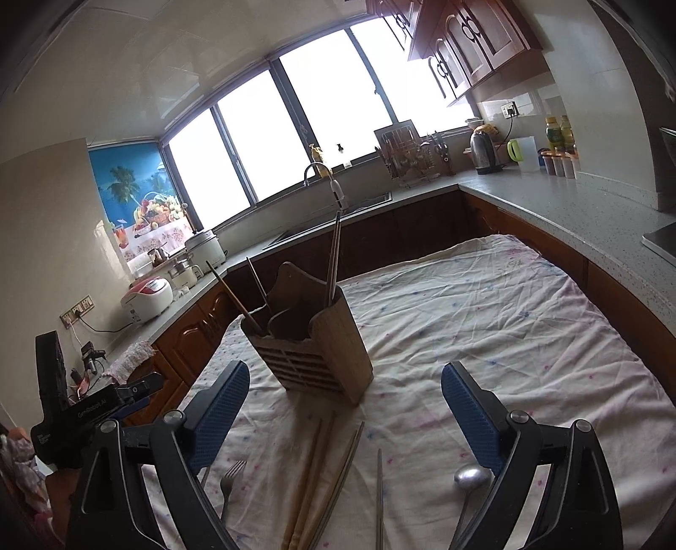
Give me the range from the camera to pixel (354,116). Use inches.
65.1in.
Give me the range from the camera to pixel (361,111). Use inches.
64.1in.
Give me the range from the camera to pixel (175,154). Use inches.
76.1in.
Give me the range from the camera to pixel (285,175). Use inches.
77.2in.
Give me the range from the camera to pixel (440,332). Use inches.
14.8in.
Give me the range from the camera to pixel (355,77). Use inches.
59.2in.
